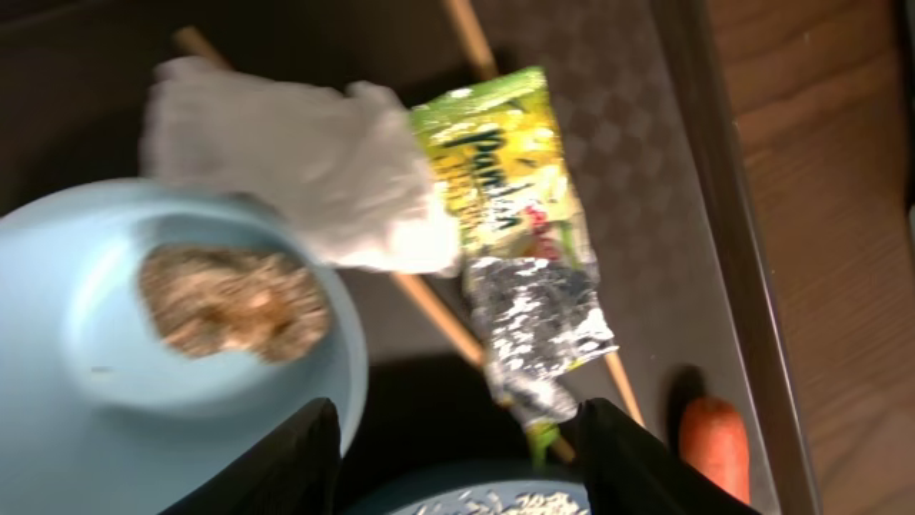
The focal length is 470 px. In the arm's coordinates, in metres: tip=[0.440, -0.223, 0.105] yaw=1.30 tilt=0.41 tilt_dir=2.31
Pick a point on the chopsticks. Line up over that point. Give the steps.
Chopsticks: at (435, 315)
Spot straight below the gripper: (402, 309)
Gap right in the picture ~ 0.014 m
Gap up in the picture ~ -0.002 m
Picture right, in the arm's axes = (cos(yaw), sin(yaw)) = (cos(1.30), sin(1.30)) = (0.267, 0.964)
Picture up, in the arm's axes = (-sin(yaw), cos(yaw)) = (-0.964, 0.267)
Move = gap right * picture right + gap up * picture up = 0.014 * (0.267, 0.964) + (-0.002) * (-0.964, 0.267) = (0.006, 0.013) m
Target = tip + move = (0.440, -0.223) + (0.006, 0.013) = (0.446, -0.210) m
Distance to move = sqrt(0.006**2 + 0.013**2) = 0.014 m
Lined up before the move (within 0.02 m)? 0.014 < 0.02, so yes
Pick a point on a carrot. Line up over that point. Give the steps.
Carrot: at (714, 447)
Spot straight below the gripper: (402, 309)
Gap right in the picture ~ 0.143 m
Gap up in the picture ~ -0.067 m
Picture right, in the arm's axes = (cos(yaw), sin(yaw)) = (cos(1.30), sin(1.30)) = (0.267, 0.964)
Picture up, in the arm's axes = (-sin(yaw), cos(yaw)) = (-0.964, 0.267)
Move = gap right * picture right + gap up * picture up = 0.143 * (0.267, 0.964) + (-0.067) * (-0.964, 0.267) = (0.103, 0.120) m
Target = tip + move = (0.440, -0.223) + (0.103, 0.120) = (0.543, -0.103) m
Distance to move = sqrt(0.103**2 + 0.120**2) = 0.158 m
Lined up before the move (within 0.02 m)? 0.158 >= 0.02, so no
